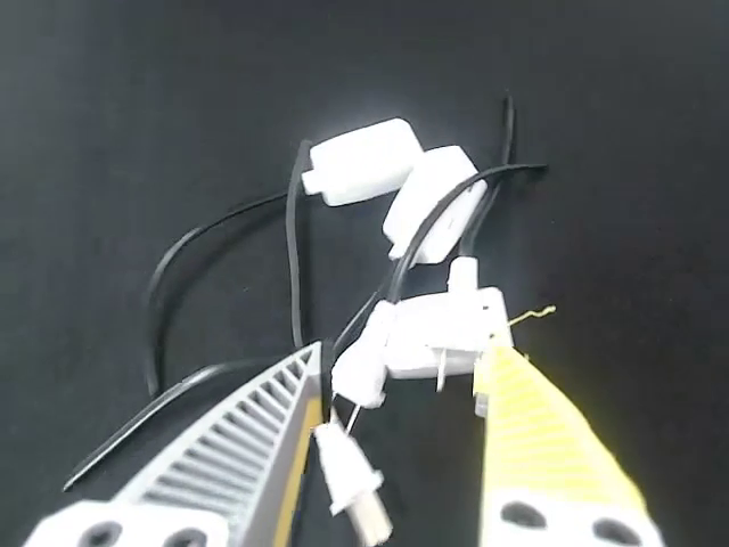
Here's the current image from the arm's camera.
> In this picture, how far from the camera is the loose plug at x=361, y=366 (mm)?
199
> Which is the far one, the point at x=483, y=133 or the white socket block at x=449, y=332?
point at x=483, y=133
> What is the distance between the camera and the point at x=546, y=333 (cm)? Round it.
22
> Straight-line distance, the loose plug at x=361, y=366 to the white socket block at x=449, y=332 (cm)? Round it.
4
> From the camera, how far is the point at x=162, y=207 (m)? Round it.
0.25
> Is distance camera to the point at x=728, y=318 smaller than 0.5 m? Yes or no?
Yes
